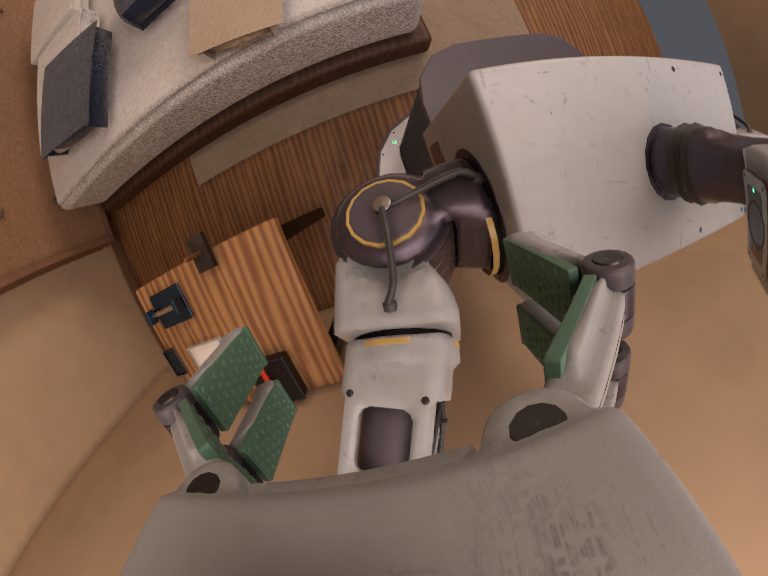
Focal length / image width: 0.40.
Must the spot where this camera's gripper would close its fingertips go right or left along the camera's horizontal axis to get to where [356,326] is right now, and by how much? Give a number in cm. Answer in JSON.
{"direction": "left", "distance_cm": 2.2}

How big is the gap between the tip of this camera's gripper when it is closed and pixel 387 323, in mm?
90

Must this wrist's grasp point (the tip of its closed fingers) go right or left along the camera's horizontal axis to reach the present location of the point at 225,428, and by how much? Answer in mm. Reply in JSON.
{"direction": "left", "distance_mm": 56}

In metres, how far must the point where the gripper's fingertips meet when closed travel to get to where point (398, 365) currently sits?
0.09

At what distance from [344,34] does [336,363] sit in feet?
4.16

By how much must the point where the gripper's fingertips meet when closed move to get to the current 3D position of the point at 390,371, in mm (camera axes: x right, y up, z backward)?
(3, -39, -85)

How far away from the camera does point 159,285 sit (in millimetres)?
917

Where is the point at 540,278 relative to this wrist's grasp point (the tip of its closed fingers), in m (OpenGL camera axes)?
(0.048, 0.024, 0.039)

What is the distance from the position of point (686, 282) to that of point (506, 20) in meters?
1.62

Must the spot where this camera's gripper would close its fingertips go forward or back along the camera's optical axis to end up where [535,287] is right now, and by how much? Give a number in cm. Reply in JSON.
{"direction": "back", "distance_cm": 3.1}

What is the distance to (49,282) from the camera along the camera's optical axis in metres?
1.01

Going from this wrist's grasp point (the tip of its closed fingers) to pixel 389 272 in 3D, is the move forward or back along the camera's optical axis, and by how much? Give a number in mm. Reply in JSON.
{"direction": "forward", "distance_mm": 88}

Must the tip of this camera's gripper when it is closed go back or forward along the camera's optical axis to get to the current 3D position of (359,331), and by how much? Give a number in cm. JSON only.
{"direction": "forward", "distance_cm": 10.0}

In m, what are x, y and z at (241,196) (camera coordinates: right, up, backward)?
(-0.820, 0.526, -1.579)

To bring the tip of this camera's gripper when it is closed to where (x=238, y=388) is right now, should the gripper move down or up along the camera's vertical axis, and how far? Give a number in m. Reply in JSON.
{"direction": "down", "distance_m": 0.018}

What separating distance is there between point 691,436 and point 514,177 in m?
0.67

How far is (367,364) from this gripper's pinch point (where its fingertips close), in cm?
9.7

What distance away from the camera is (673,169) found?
0.14 metres

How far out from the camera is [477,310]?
1.17m

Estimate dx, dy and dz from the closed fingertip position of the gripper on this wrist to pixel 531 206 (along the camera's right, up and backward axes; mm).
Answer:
(100, 77, -62)
